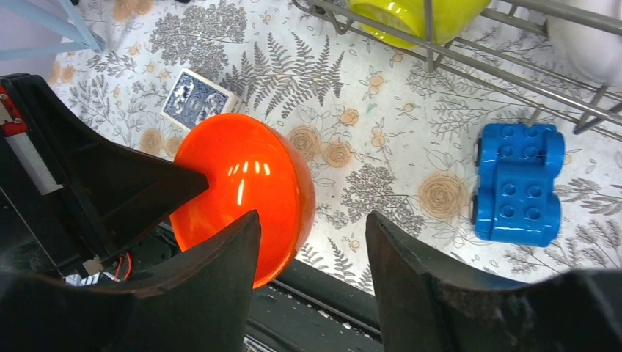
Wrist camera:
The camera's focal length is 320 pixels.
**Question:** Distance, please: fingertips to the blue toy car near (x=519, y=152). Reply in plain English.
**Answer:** The blue toy car is 19.4 cm away.

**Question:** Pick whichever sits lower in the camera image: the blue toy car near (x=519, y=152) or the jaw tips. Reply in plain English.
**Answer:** In the camera image, the jaw tips appear lower than the blue toy car near (x=519, y=152).

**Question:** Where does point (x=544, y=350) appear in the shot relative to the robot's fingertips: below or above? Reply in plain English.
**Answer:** In the shot, point (x=544, y=350) is below the robot's fingertips.

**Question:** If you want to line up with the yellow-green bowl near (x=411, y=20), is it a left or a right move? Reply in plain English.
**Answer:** The answer is right.

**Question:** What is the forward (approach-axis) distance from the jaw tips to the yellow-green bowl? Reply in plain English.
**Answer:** It's 12.1 cm.

